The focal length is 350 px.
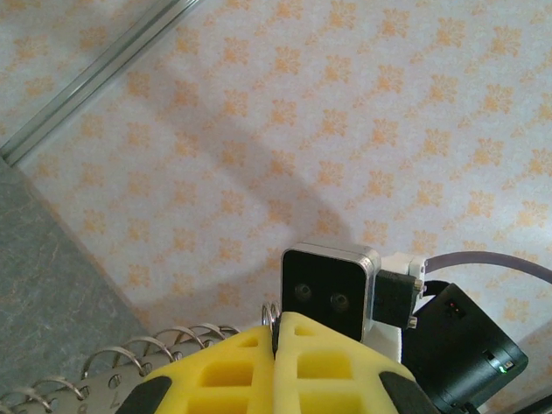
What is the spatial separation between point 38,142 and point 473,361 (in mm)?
765

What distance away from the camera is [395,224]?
2.153ft

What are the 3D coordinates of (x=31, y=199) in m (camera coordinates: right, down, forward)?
(-0.452, -0.013, 0.623)

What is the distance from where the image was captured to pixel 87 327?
0.548m

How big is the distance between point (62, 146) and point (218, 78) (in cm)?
33.9

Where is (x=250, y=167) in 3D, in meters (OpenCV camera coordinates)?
(-0.048, -0.075, 0.657)

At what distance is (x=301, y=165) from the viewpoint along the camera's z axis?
65.1cm

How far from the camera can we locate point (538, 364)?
676mm

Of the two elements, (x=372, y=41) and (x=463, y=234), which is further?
(x=463, y=234)

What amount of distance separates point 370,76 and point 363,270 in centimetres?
55.7

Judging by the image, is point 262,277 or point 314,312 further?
point 262,277

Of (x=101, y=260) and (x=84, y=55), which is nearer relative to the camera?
(x=84, y=55)

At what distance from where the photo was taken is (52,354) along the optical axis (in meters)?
0.468

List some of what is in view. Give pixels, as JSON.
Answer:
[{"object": "coil", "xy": [145, 356]}]

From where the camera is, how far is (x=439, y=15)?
595mm

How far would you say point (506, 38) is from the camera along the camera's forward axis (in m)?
0.591

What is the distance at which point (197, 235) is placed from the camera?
0.681 metres

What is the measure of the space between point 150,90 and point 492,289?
0.755 meters
